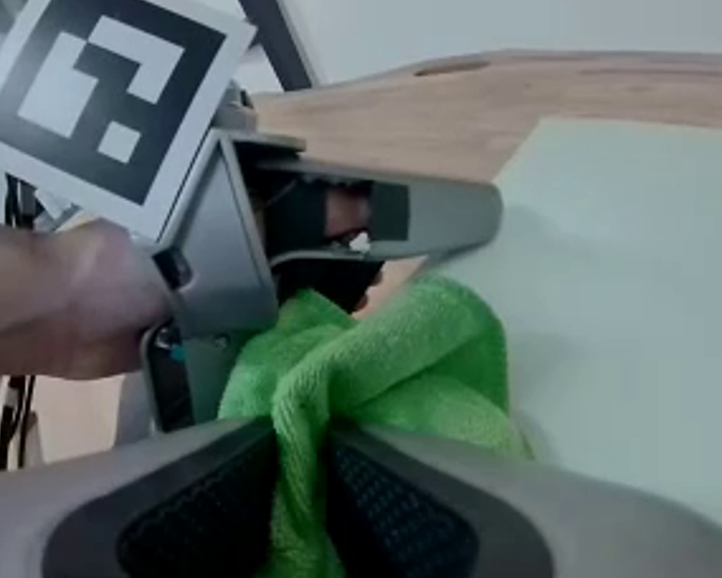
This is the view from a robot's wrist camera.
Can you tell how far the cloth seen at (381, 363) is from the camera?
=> 10.8 cm
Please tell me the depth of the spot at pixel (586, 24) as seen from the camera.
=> 63.3 cm
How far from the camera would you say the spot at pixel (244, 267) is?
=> 9.6 cm
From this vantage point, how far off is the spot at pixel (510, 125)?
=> 33.6 cm
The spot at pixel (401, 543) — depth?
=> 8.1 cm
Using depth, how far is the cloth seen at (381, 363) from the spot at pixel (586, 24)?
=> 89.7 cm
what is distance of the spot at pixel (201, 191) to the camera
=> 8.9 cm
